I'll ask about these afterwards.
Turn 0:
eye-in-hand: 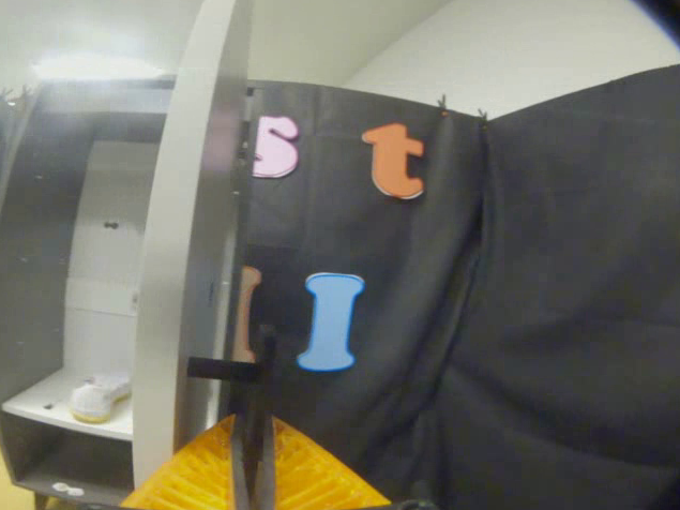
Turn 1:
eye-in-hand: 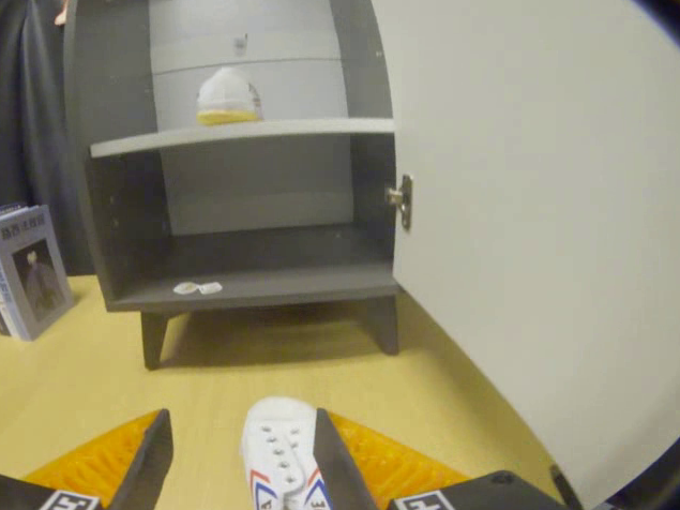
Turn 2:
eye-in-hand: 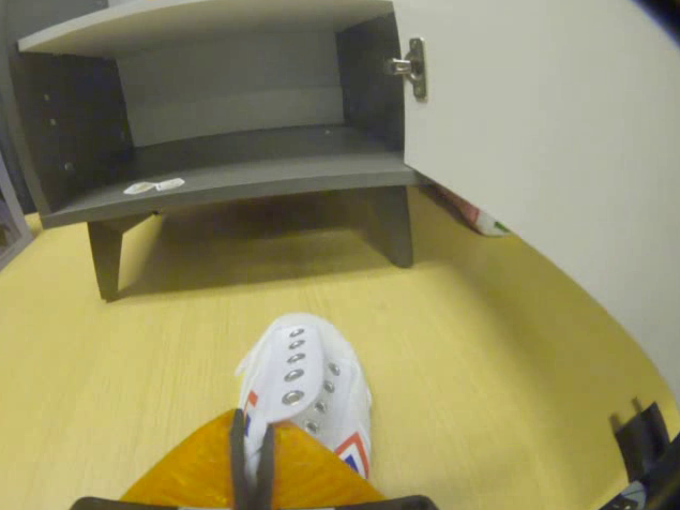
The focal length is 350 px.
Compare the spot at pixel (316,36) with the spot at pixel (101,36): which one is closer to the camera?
It's the spot at pixel (101,36).
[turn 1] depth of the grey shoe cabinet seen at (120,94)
Maybe 36.4cm.
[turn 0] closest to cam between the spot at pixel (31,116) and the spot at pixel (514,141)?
The spot at pixel (31,116) is nearer.
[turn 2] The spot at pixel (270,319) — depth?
It's roughly 30.4cm from the lens.
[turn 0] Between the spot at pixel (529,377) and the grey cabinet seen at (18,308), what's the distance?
The distance is about 114.7cm.
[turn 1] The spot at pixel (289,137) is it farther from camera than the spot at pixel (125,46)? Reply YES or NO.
YES.
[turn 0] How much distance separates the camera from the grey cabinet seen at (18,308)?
The depth is 38.6cm.
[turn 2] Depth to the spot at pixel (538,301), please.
Roughly 33.2cm from the viewpoint.
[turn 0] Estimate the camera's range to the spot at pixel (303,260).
Depth: 96.5cm.
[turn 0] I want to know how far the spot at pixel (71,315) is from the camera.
It's 58.9cm away.
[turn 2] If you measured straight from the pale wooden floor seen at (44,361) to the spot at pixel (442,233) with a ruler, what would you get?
Just about 49.3cm.
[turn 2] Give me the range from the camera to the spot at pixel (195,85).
Somewhere near 43.7cm.
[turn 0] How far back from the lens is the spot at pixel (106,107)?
Close to 43.4cm.
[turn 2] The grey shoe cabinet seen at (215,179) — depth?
That's 28.0cm.
